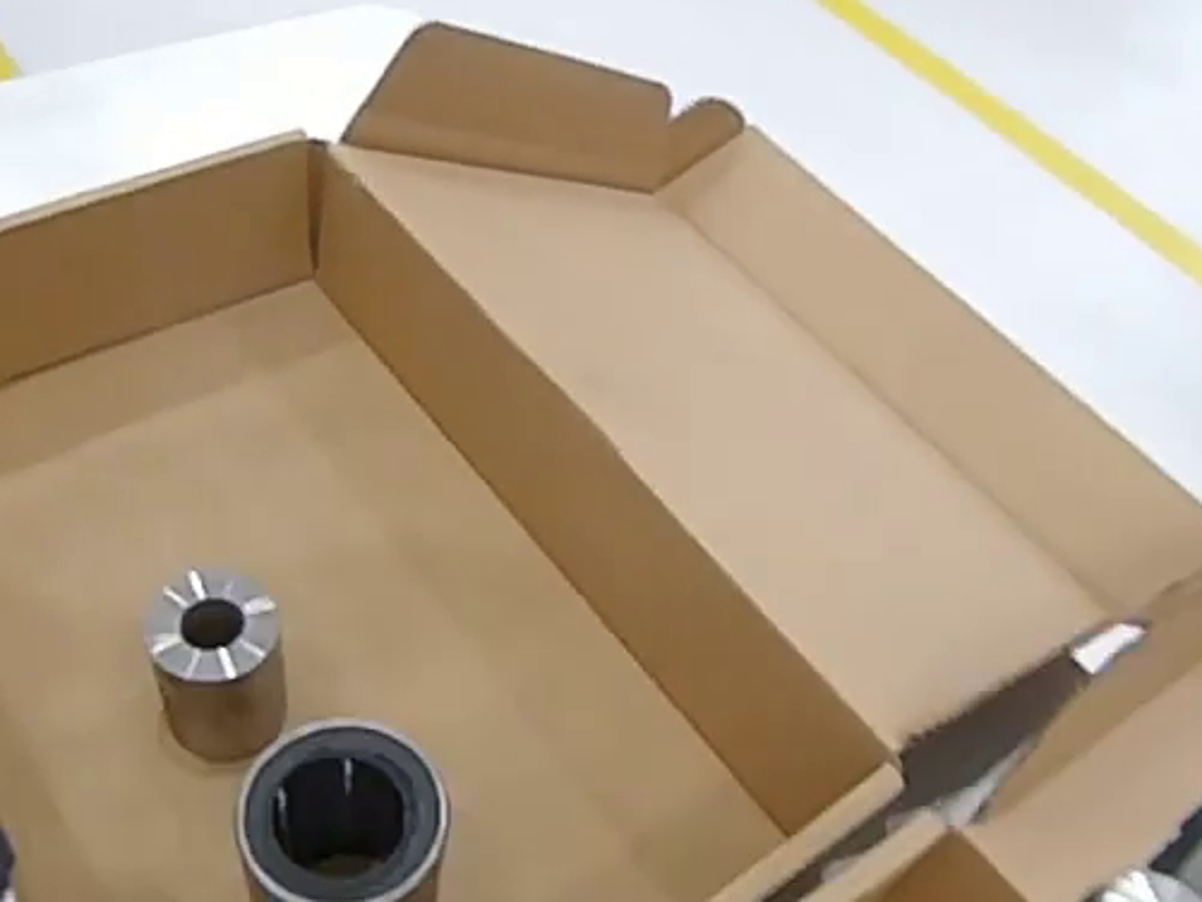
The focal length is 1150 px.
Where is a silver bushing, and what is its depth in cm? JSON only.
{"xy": [214, 663], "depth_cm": 32.0}
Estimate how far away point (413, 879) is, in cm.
27.0
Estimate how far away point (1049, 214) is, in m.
1.62
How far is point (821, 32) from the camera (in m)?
1.82
